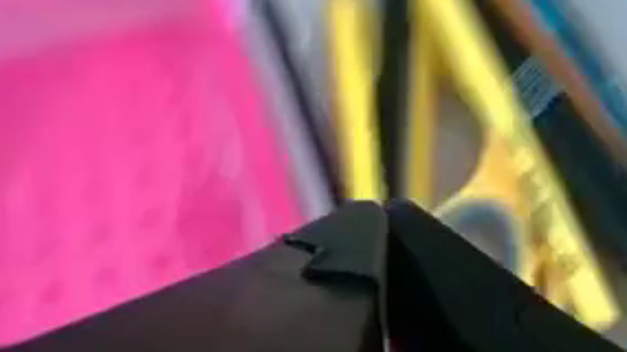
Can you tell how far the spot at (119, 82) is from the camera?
10.5 inches.
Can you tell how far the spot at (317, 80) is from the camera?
10.3 inches.
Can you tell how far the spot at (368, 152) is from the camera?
8.8 inches.
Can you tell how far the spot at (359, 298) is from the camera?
2.8 inches.
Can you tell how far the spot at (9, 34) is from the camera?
10.7 inches.
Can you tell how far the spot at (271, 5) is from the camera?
10.9 inches.
